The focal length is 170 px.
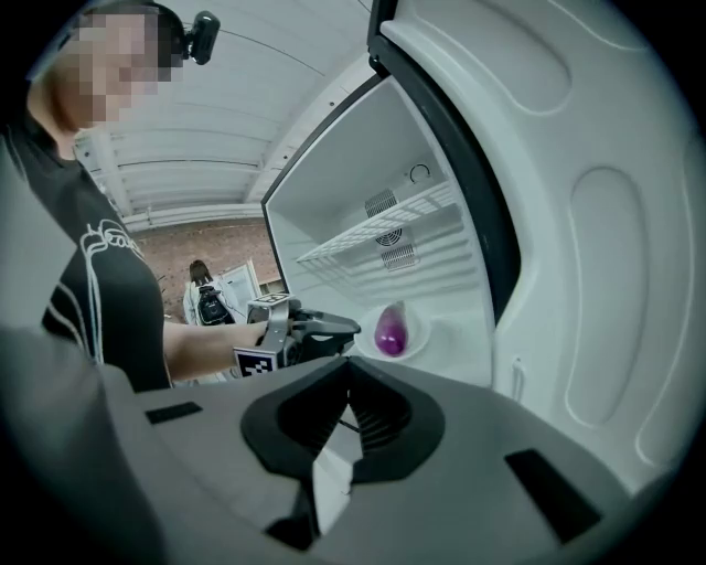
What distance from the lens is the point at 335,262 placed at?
0.51m

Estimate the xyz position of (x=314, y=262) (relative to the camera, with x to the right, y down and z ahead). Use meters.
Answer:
(-0.103, -0.043, 0.453)

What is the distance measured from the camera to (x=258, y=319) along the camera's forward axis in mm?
264

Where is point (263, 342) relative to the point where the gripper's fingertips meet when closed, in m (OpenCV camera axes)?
(-0.106, 0.030, 0.081)

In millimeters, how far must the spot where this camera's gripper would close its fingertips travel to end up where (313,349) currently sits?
177

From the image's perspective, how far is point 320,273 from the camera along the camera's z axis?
0.46 metres

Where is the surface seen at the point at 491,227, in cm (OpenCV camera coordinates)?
(9.2, -3.3, 8.9)

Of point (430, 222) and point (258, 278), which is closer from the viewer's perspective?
point (430, 222)

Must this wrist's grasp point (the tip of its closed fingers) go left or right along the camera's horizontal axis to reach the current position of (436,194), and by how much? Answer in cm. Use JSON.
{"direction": "right", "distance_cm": 12.3}

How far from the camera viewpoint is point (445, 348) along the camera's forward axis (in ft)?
0.91

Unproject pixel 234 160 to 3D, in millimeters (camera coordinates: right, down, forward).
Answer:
(-1643, -1633, 1745)

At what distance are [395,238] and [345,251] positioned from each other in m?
0.17

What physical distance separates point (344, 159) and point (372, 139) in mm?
67

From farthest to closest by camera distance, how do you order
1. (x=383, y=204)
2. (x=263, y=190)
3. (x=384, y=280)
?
(x=263, y=190) → (x=384, y=280) → (x=383, y=204)

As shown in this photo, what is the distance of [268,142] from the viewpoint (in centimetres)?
171.6

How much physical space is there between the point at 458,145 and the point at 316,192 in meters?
0.35

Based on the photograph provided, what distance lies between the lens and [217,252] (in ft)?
7.55

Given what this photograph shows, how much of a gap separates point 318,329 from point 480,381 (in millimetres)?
242

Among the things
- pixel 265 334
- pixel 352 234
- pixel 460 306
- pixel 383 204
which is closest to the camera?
pixel 265 334

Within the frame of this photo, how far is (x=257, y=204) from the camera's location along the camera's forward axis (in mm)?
2638

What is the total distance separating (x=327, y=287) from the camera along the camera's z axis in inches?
18.41

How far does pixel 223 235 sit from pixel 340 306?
3012 mm

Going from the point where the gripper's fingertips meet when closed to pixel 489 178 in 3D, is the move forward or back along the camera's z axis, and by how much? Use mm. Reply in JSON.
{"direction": "back", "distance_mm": 30}

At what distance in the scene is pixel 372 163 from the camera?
1.036 ft

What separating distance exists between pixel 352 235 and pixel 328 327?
0.564 feet

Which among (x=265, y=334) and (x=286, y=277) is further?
(x=286, y=277)

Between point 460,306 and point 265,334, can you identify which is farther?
point 460,306
